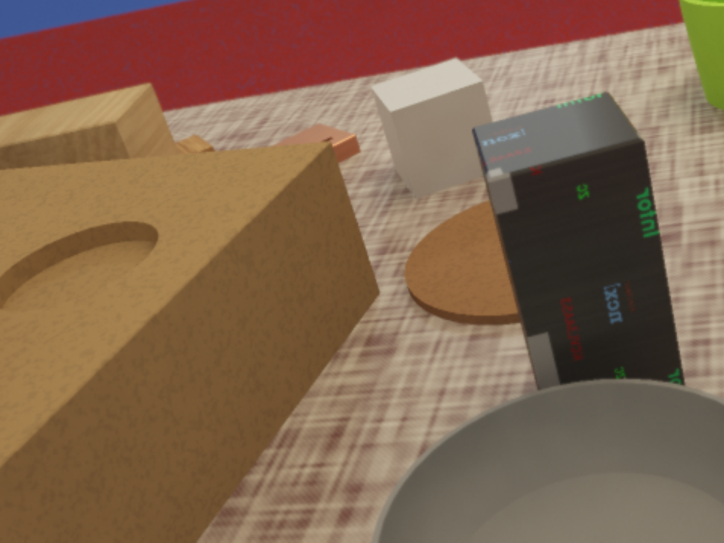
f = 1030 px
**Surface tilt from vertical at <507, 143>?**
about 90°

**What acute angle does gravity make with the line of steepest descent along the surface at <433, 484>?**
about 14°

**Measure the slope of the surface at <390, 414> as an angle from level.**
about 0°

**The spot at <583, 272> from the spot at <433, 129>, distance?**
about 7.8 inches

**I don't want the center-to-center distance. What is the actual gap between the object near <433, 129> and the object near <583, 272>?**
about 6.2 inches

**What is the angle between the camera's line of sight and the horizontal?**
about 27°

